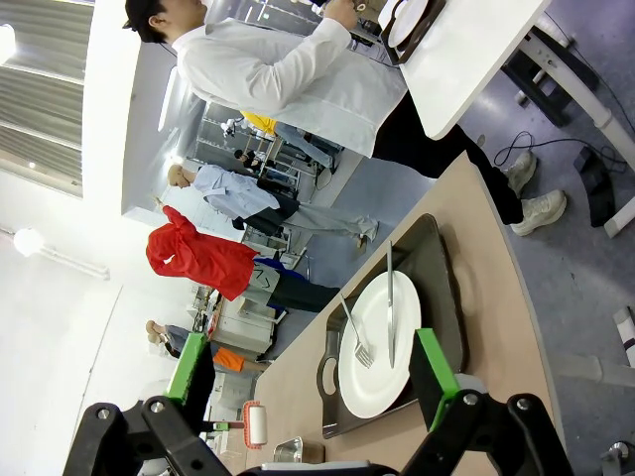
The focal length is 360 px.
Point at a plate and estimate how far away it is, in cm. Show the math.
Position in the image: (371, 389)
Endpoints: (361, 418), (394, 271)
Span in pixels = sqrt((394 - 361)**2 + (418 - 271)**2) = 151 px
Actual span ~ 25.7 cm
Distance = focal length * actual span / span in pixels = 360 * 25.7 / 151 = 61.3 cm
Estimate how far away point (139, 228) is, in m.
4.602
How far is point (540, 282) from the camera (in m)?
1.256
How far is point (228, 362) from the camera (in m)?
4.493
